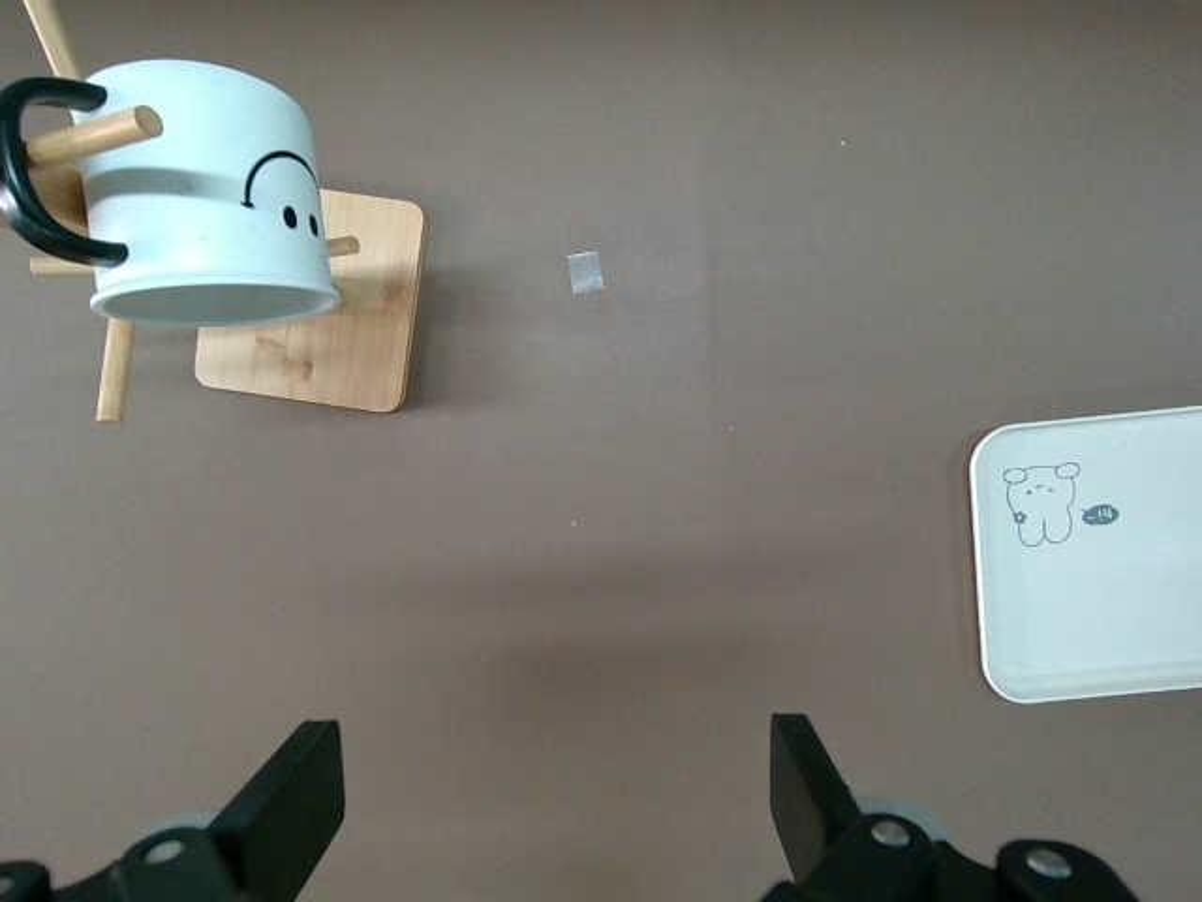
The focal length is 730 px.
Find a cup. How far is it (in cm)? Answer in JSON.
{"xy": [207, 233], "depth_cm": 27.1}
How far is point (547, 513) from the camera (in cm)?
56.4
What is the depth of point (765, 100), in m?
0.543
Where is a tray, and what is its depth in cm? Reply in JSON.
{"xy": [1086, 506], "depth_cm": 55.8}
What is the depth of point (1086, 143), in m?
0.542
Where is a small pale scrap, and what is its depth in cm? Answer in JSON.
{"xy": [583, 264], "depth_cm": 55.2}
